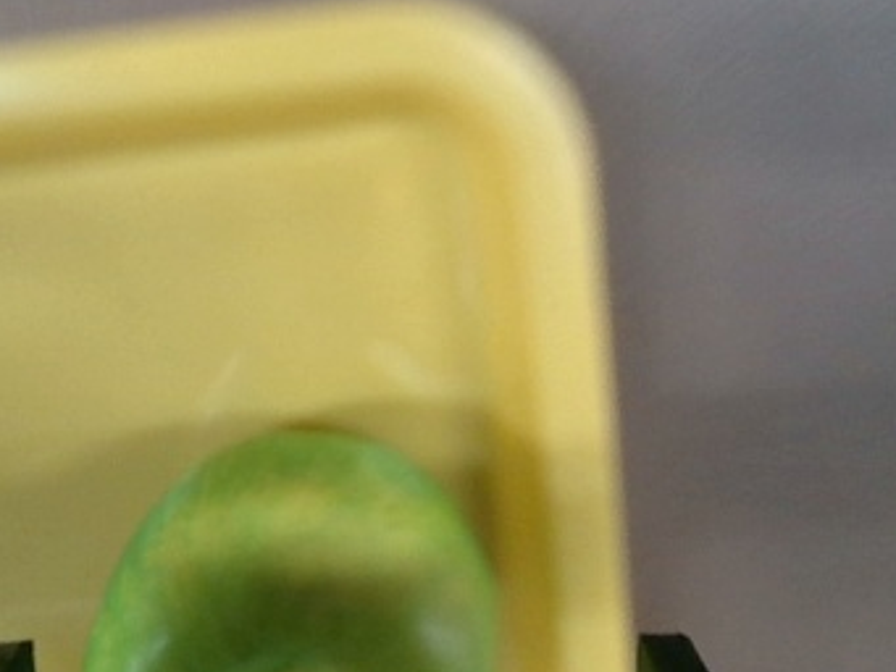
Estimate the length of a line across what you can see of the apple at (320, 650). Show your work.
True span ≈ 7.8 cm
Edge pixels: (89, 643), (496, 657)
Span in pixels = √((496 − 89)² + (657 − 643)²) = 407 px
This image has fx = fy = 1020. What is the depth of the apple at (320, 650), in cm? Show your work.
Distance = focal length × true span ÷ span in pixels = 1020 × 7.8 ÷ 407 = 19.5 cm
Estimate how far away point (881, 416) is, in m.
0.237
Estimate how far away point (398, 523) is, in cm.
19.8
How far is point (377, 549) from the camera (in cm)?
19.2
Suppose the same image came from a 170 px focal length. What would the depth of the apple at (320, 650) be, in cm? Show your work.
Distance = focal length × true span ÷ span in pixels = 170 × 7.8 ÷ 407 = 3.3 cm
